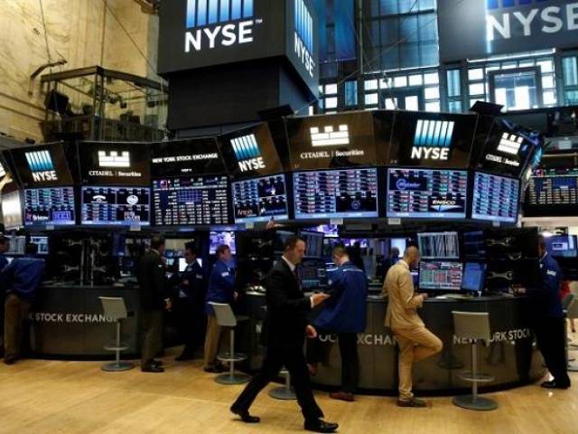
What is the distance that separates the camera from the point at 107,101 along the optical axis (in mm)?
13875

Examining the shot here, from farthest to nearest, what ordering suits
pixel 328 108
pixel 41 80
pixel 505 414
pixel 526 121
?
pixel 328 108
pixel 41 80
pixel 526 121
pixel 505 414

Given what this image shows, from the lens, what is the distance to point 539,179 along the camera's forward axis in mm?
8500

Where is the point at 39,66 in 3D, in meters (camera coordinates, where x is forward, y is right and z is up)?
(12.59, -6.65, 4.00)

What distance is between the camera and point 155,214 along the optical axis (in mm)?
7035

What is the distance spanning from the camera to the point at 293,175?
5.76m

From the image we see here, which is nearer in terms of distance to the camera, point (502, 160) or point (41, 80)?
point (502, 160)

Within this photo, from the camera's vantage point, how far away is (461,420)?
13.1 ft

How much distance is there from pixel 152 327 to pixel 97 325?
43.2 inches

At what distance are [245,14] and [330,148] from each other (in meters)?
3.58

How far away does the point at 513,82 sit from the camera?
11031 millimetres

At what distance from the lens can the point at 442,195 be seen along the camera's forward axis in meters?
5.49

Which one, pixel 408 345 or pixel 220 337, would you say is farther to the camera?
pixel 220 337

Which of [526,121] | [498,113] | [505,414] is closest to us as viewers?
[505,414]

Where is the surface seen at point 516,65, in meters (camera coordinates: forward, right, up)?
(11.95, 5.73, 3.82)

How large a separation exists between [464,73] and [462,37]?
6.16m

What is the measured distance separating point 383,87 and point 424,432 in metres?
13.7

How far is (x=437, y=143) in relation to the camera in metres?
5.39

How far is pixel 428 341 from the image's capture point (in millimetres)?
4238

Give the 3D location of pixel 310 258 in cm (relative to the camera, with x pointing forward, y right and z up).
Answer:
(610, 27, -53)

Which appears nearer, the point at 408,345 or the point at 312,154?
the point at 408,345

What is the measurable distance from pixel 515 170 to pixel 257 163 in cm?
317

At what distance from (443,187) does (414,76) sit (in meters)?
10.8
